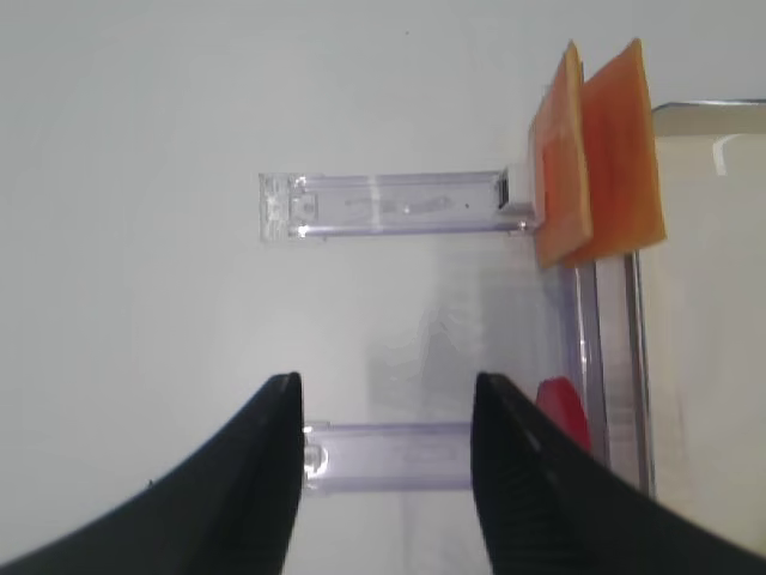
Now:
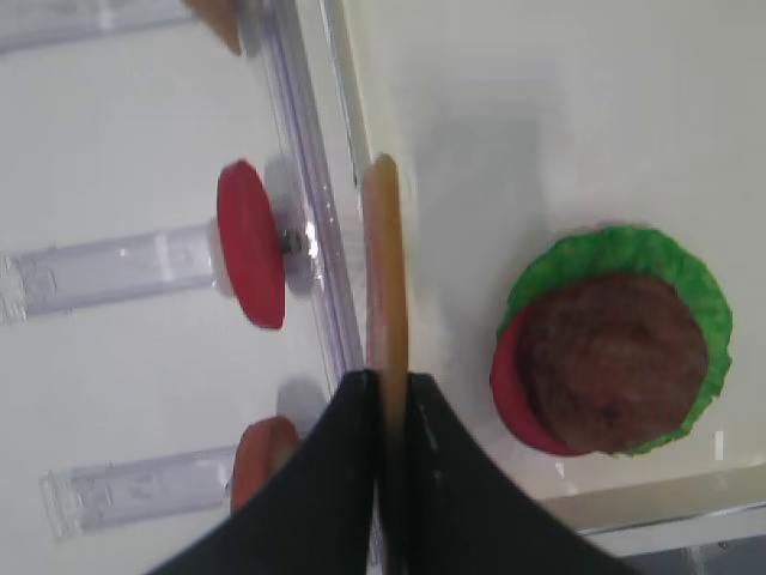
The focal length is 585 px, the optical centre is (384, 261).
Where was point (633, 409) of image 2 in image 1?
out of view
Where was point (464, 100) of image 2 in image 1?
[741, 343]
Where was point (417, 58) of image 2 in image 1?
[697, 298]
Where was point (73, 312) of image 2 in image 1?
[330, 494]
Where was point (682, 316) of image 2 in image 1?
out of view
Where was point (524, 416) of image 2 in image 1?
out of view
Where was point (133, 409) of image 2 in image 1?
out of view
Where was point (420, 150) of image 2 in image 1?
[694, 384]
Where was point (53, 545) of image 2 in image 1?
out of view
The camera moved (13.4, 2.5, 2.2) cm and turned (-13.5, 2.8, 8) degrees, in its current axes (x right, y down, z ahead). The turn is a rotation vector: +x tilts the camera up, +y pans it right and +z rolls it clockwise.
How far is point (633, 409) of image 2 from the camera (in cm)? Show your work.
Same point in image 1: out of view, so can't triangulate
Depth ≈ 28.0 cm
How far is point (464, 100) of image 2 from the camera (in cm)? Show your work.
Same point in image 1: (741, 343)
Lens distortion: small
With the camera's turn undone = (741, 343) rotated by (13.5, -2.8, -8) degrees = (703, 157)
Disparity in x = 703 − 464 = 239 px
Pixels from centre = 703 − 384 = 319 px
Depth = (focal length × move right − pixels from centre × move ahead) ÷ disparity = (585 × 13.4 − 319 × 2.2) ÷ 239 = (7839 − 701.8) ÷ 239 = 7137.2 ÷ 239 = 29.9 cm
